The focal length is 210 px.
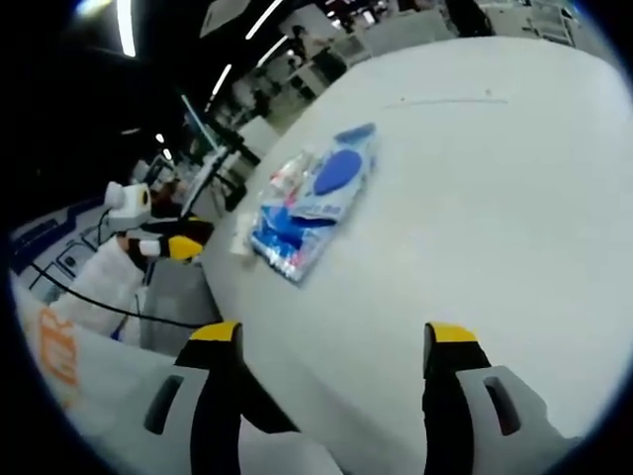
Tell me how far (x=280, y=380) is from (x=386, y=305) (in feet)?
0.541

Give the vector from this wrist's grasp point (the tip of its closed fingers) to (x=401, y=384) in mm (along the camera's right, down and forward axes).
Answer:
(53, 79, 13)

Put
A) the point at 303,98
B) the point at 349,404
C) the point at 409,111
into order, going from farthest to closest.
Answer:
the point at 303,98
the point at 409,111
the point at 349,404

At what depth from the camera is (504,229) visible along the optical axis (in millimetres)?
150

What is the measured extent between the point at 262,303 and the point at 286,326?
0.071 m

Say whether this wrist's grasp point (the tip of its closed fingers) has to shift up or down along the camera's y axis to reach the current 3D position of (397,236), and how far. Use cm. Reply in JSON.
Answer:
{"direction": "up", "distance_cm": 5.1}

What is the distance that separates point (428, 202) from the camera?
0.223 metres

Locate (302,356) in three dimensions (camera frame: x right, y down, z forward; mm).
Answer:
(-31, 147, 215)

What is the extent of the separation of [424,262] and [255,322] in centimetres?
25.7

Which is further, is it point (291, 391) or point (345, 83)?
point (345, 83)

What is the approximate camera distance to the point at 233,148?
708 millimetres

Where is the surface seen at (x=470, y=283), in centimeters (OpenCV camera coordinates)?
(12.7, 4.6, 15.3)

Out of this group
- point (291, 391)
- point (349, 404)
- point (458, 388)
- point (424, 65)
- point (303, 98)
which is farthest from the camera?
point (303, 98)

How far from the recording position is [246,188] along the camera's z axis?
64.3 centimetres

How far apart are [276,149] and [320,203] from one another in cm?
47.7

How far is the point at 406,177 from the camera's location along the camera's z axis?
0.263m

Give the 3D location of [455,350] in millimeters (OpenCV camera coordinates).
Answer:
(59, 55, 72)

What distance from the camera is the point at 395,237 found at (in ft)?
0.748

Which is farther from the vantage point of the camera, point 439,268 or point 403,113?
point 403,113

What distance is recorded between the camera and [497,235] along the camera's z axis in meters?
0.153

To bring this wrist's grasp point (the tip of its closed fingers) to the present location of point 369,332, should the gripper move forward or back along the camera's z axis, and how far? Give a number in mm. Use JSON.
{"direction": "forward", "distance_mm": 60}

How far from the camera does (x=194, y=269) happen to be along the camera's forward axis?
0.551 meters

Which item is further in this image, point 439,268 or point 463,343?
point 439,268

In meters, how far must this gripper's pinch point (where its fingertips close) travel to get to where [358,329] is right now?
0.084

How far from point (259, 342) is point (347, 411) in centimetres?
16.7

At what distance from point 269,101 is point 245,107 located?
1.846 feet

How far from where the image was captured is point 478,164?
0.656 ft
